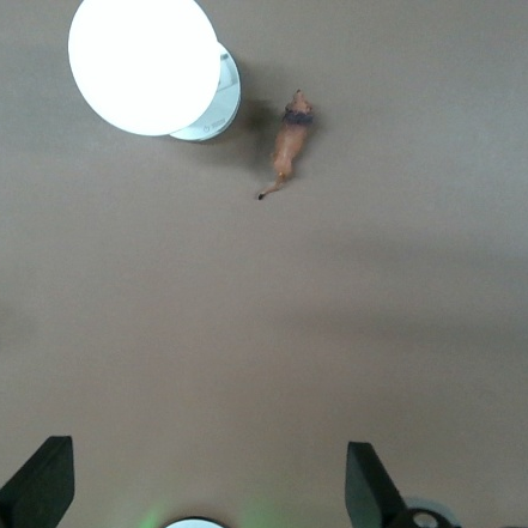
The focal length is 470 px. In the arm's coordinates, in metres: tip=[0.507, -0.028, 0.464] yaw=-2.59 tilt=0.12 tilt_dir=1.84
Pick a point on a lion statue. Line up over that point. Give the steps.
Lion statue: at (289, 146)
Spot straight below the gripper: (243, 270)
Error right in the image ≈ 0.056 m
Error up in the image ≈ 0.151 m
Image right, in the arm's axes = (cos(yaw), sin(yaw)) = (cos(-2.59), sin(-2.59)) = (-0.852, -0.524)
Image up, in the arm's axes = (-sin(yaw), cos(yaw)) = (0.524, -0.852)
Move = error right × image right + error up × image up = 0.056 × (-0.852, -0.524) + 0.151 × (0.524, -0.852) = (0.031, -0.158) m
Target = tip + move = (0.507, -0.028) + (0.031, -0.158) = (0.538, -0.186) m
Distance to move = √(0.031² + (-0.158)²) = 0.161 m
Lined up before the move (within 0.02 m)? 0.161 ≥ 0.02, so no
